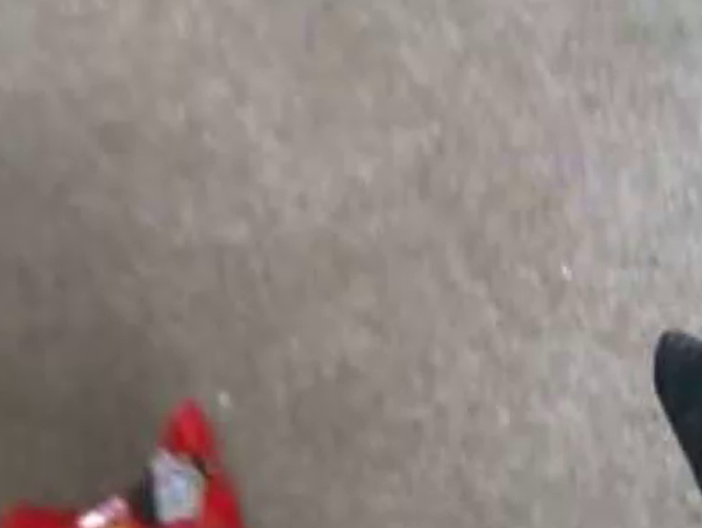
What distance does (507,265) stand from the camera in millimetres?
298

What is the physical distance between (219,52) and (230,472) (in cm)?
12.2

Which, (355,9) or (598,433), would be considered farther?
(355,9)

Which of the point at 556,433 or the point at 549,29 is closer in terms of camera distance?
the point at 556,433

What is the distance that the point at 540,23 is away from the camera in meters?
0.33

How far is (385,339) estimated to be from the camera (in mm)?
281

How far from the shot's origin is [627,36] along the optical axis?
33.6cm

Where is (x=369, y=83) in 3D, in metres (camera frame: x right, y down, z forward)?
(0.005, -0.048, 0.318)

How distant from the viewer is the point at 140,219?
28.6 centimetres

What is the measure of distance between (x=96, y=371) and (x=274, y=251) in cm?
6.6

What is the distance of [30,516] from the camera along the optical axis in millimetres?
226

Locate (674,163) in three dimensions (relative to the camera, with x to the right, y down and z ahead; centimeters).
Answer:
(10.8, -2.5, 31.9)

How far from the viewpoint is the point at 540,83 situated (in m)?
0.33

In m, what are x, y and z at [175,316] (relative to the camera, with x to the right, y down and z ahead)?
(-0.057, 0.013, 0.274)

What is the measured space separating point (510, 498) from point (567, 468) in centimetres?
1.9

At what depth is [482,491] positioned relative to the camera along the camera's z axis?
264 millimetres

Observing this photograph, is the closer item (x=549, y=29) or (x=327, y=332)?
(x=327, y=332)

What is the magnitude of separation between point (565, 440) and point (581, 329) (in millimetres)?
31

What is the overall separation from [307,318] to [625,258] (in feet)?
0.35

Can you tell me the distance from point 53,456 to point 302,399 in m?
0.08

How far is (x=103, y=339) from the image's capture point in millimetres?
268
